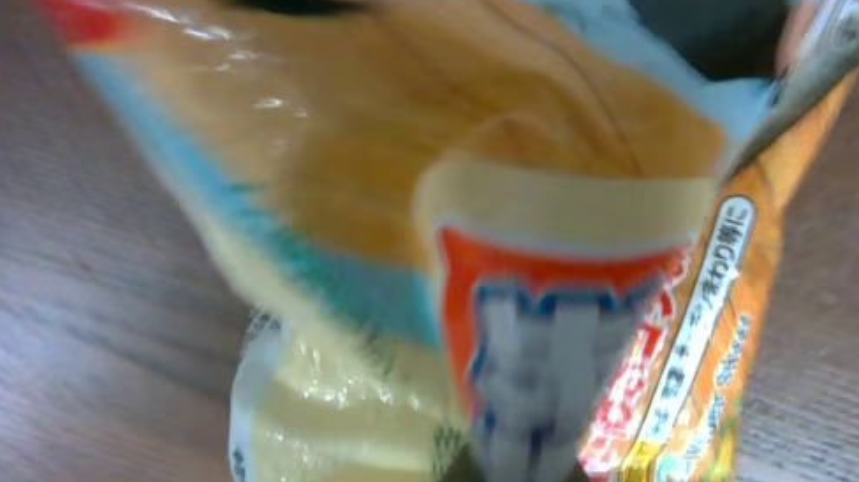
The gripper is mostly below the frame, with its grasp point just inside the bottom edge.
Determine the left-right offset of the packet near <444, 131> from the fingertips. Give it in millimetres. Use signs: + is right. -15
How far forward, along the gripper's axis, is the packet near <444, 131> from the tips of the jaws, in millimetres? 55
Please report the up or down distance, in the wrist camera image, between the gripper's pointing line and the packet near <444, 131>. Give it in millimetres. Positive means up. 45
